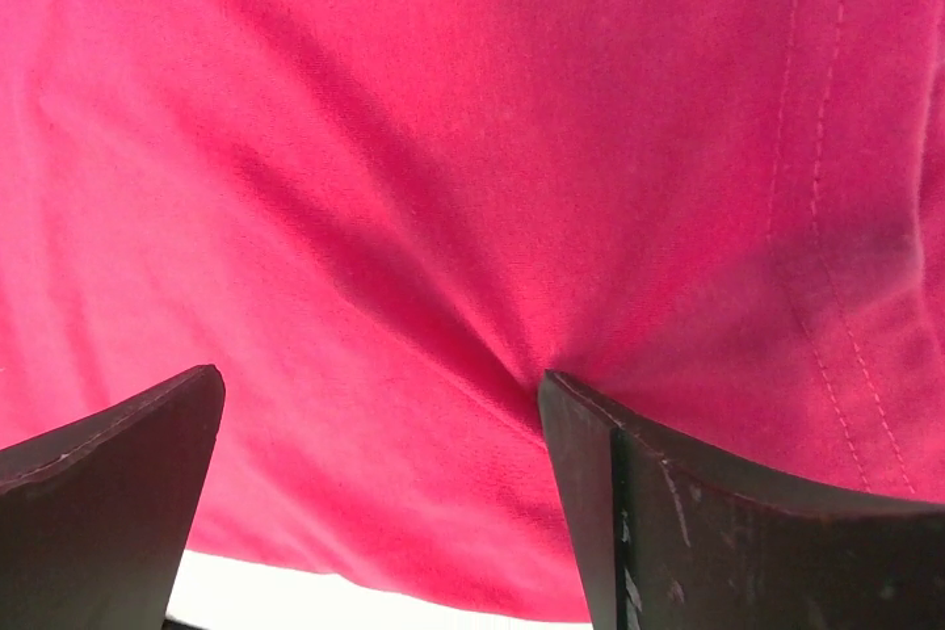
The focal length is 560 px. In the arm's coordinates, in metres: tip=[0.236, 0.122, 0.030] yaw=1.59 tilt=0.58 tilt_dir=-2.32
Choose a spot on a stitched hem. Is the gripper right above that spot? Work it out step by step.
Stitched hem: pixel (828, 263)
Going straight down, the gripper lands at: (409, 351)
Offset right in the image: about 0.090 m
Offset up in the image: about 0.042 m
Image right, in the arm's axes = (cos(yaw), sin(yaw)) = (cos(1.59), sin(1.59)) = (-0.019, 1.000)
Image up, in the arm's axes = (-sin(yaw), cos(yaw)) = (-1.000, -0.019)
Move = offset right * image right + offset up * image up = 0.090 * (-0.019, 1.000) + 0.042 * (-1.000, -0.019) = (-0.044, 0.089) m
Goal = tip + move = (0.236, 0.122) + (-0.044, 0.089) = (0.192, 0.211) m
Distance to move = sqrt((-0.044)^2 + 0.089^2) = 0.099 m
Lined up (within 0.02 m)? 0.099 >= 0.02, so no
